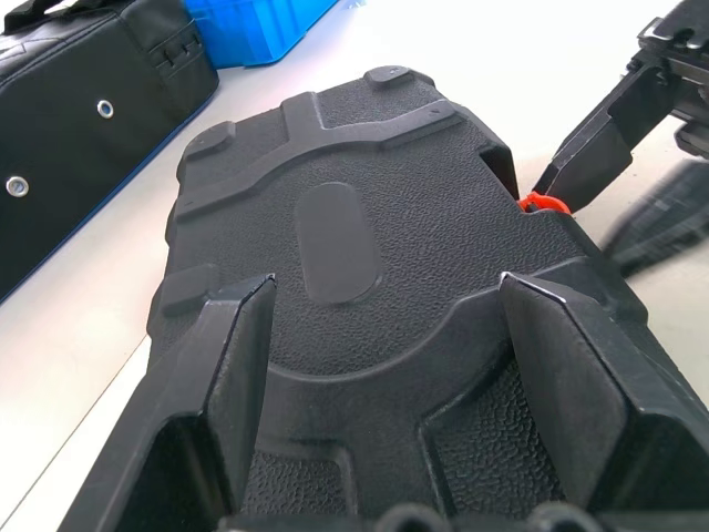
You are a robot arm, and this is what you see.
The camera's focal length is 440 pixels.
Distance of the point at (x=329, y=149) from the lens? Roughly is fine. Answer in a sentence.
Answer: Looking through the camera, the point at (x=329, y=149) is about 18 centimetres away.
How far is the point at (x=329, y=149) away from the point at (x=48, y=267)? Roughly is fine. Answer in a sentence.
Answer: The Euclidean distance from the point at (x=329, y=149) to the point at (x=48, y=267) measures 22 centimetres.
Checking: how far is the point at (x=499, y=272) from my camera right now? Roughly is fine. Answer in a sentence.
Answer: The z-distance from the camera to the point at (x=499, y=272) is 12 centimetres.
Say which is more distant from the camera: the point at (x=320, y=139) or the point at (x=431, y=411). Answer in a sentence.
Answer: In this photo, of the point at (x=320, y=139) and the point at (x=431, y=411), the more distant one is the point at (x=320, y=139).
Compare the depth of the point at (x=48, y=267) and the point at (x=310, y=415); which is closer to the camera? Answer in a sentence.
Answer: Of the point at (x=48, y=267) and the point at (x=310, y=415), nearest the camera position is the point at (x=310, y=415).
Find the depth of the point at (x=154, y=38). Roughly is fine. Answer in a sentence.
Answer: From where the picture was taken, the point at (x=154, y=38) is about 37 centimetres away.
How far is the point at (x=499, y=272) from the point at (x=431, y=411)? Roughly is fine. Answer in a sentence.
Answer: The point at (x=431, y=411) lies at a distance from the point at (x=499, y=272) of about 4 centimetres.
